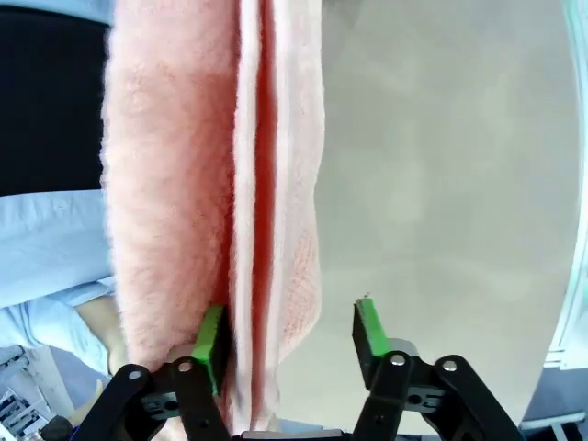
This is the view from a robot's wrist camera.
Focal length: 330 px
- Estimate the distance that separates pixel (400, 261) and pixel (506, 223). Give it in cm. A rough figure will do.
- About 18 centimeters, straight-line.
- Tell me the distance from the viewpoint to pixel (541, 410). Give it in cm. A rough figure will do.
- About 130 centimeters from the camera.
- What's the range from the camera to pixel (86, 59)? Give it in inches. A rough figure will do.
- Around 11 inches.
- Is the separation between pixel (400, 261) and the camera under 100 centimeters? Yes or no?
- Yes
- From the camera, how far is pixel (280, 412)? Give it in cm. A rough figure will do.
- 63 centimeters from the camera.
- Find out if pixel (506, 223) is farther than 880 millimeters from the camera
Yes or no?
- No
